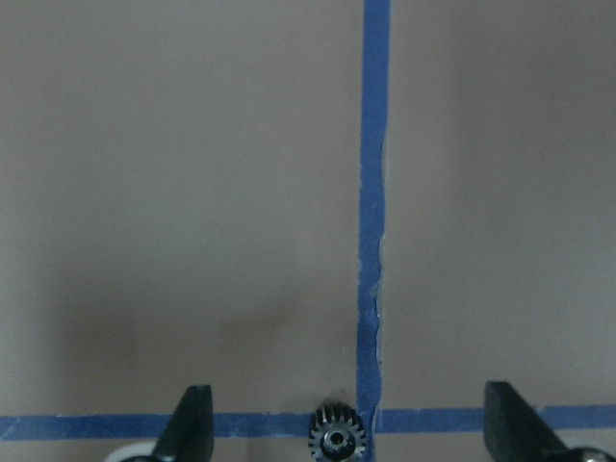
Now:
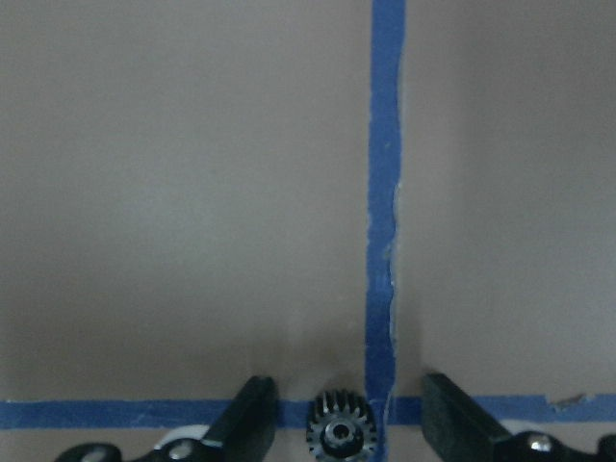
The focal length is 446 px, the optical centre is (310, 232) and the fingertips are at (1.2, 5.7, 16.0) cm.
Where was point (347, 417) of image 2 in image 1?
[342, 426]
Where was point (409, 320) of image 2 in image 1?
[392, 346]
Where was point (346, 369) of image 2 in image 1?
[340, 386]
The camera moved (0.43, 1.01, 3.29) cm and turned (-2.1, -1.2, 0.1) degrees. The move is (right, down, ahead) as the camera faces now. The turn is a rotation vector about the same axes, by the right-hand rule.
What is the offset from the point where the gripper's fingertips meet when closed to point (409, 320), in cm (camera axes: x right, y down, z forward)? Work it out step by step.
Same point in image 1: (392, 346)
Lens distortion: small
With the camera's turn undone = (392, 346) rotated by (2.1, 1.2, -0.1) degrees = (401, 329)
Disparity in y = 329 - 320 = 9 px, too small to triangulate
Depth by eye ≈ 14.3 cm
Right of the camera = (x - centre x) · depth / focal length = (409 - 310) · 14.3 / 446 = 3.2 cm
Down from the camera = (y - centre y) · depth / focal length = (320 - 232) · 14.3 / 446 = 2.8 cm
From the fingertips = (right, down, depth) - fingertips = (3.2, 2.8, 14.3) - (1.2, 5.7, 16.0) = (2.0, -2.9, -1.7) cm
If I closed now, would that point be between the fingertips? no
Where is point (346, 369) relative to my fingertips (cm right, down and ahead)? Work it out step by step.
Same point in image 1: (340, 386)
Lens distortion: small
With the camera's turn undone = (340, 386) rotated by (2.1, 1.2, -0.1) degrees = (349, 368)
Disparity in x = 349 - 346 = 3 px, too small to triangulate
Depth by eye ≈ 14.5 cm
Right of the camera = (x - centre x) · depth / focal length = (346 - 310) · 14.5 / 446 = 1.2 cm
Down from the camera = (y - centre y) · depth / focal length = (369 - 232) · 14.5 / 446 = 4.5 cm
From the fingertips = (right, down, depth) - fingertips = (1.2, 4.5, 14.5) - (1.2, 5.7, 16.0) = (0.0, -1.2, -1.5) cm
If I closed now, would that point be between the fingertips? maybe
